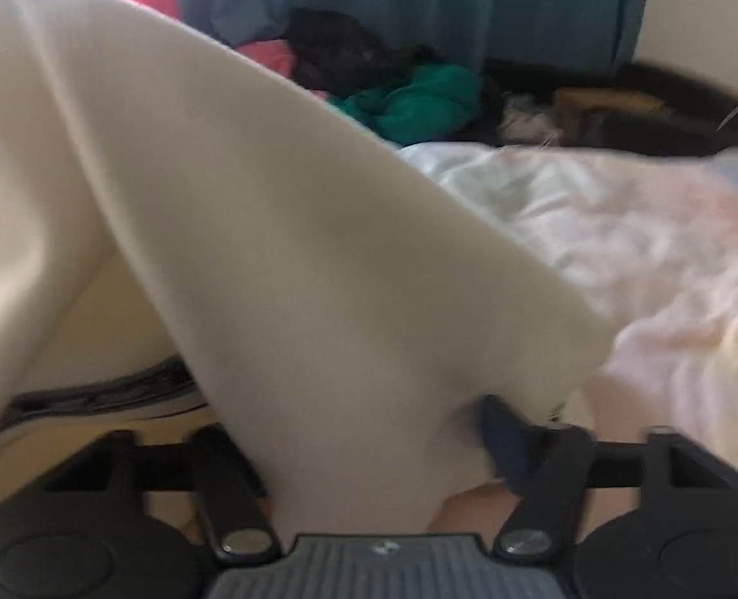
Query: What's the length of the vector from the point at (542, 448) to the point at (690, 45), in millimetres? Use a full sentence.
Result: From the point at (542, 448) to the point at (690, 45) it is 1753 millimetres.
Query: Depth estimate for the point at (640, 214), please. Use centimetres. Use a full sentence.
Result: The camera sees the point at (640, 214) at a depth of 40.7 centimetres.
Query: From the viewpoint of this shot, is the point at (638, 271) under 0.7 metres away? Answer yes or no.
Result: yes
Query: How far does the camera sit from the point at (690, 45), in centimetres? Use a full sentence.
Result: Measured from the camera, the point at (690, 45) is 117.4 centimetres away.
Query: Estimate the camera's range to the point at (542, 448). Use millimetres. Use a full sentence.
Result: The point at (542, 448) is at a depth of 92 millimetres.
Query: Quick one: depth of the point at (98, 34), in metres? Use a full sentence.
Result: The point at (98, 34) has a depth from the camera of 0.069 metres.
